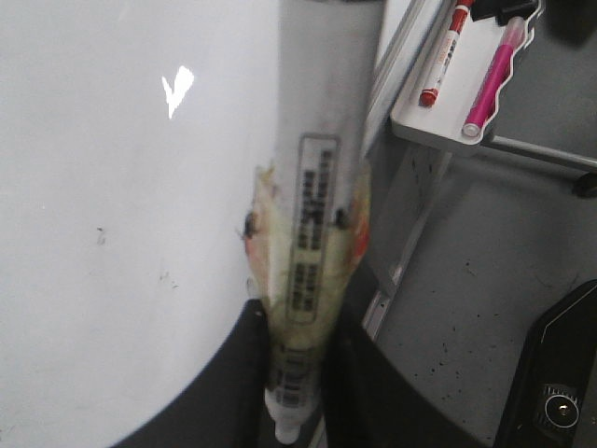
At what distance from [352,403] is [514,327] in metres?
0.991

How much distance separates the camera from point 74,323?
0.198 metres

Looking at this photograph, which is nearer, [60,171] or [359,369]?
[359,369]

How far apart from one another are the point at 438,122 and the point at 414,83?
49 millimetres

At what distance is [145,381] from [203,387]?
15.6 centimetres

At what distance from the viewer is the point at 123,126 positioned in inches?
8.20

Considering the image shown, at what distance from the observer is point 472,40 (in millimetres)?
453

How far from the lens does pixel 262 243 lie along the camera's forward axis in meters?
0.087

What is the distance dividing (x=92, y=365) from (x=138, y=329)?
0.075 feet

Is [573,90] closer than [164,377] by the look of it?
No

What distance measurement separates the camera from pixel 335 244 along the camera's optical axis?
79mm

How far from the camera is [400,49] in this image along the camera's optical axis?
0.915 ft

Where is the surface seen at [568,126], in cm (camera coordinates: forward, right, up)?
(111.3, 64.6, 18.9)

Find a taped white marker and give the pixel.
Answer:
[313, 279]

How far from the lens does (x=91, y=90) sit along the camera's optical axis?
202mm

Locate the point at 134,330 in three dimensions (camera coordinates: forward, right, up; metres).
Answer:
(0.210, -0.074, -0.057)

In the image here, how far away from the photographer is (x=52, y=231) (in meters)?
0.194

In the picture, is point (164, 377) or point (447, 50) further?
point (447, 50)
